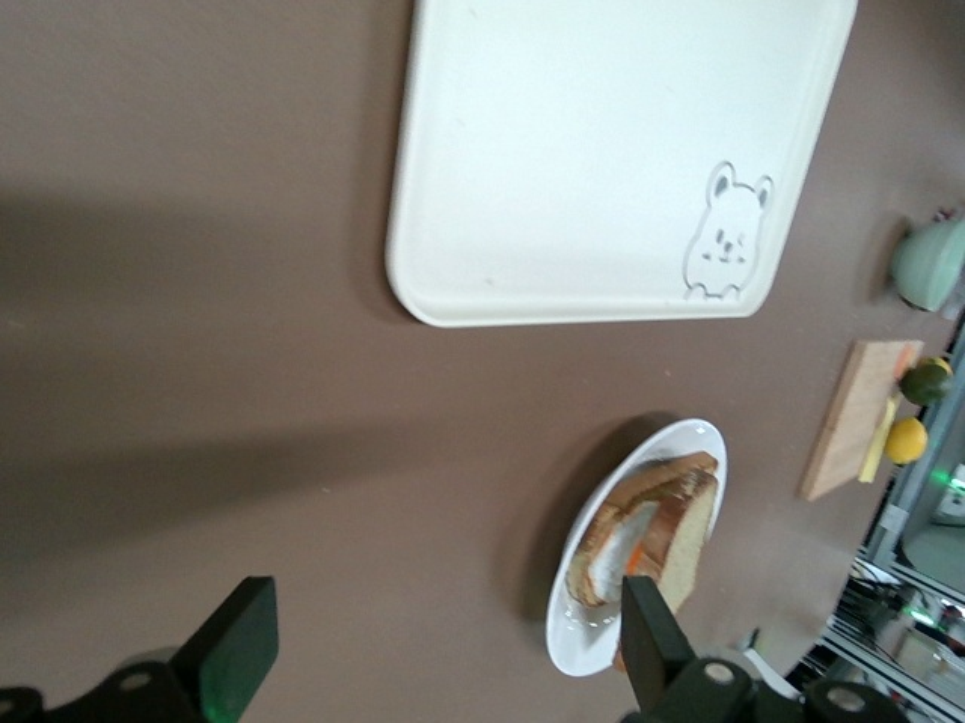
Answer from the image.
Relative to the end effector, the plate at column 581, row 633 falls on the right.
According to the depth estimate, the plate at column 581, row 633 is 46.3 centimetres from the camera.
